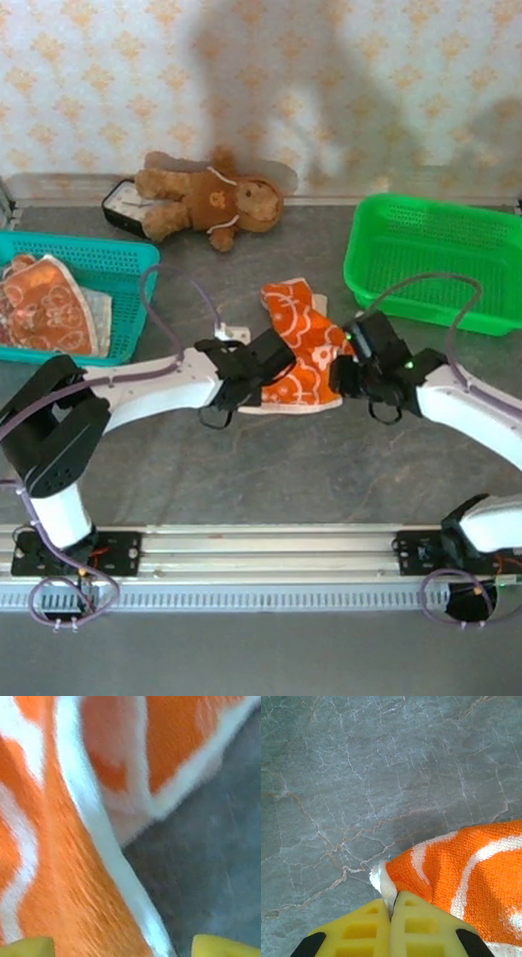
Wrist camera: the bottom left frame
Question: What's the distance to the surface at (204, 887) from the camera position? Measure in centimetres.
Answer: 15.8

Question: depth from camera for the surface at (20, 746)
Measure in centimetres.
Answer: 13.2

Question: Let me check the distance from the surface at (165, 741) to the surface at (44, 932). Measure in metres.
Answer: 0.069

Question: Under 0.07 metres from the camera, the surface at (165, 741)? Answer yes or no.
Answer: no

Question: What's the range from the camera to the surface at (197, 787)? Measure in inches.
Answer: 6.1

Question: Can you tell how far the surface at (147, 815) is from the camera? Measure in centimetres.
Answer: 14.5

